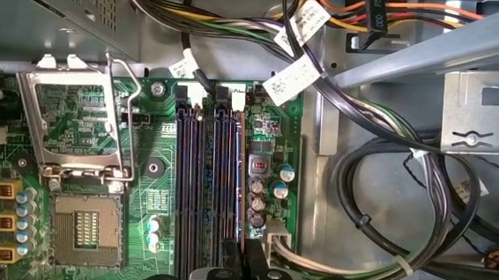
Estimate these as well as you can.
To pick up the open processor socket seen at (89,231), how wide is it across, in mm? Around 38 mm across.
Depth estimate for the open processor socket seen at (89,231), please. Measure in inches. Looks like 7.8 in.
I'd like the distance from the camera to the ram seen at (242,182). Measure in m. Estimated at 0.187 m.
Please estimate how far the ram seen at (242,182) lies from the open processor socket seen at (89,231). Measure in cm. Just about 9.2 cm.
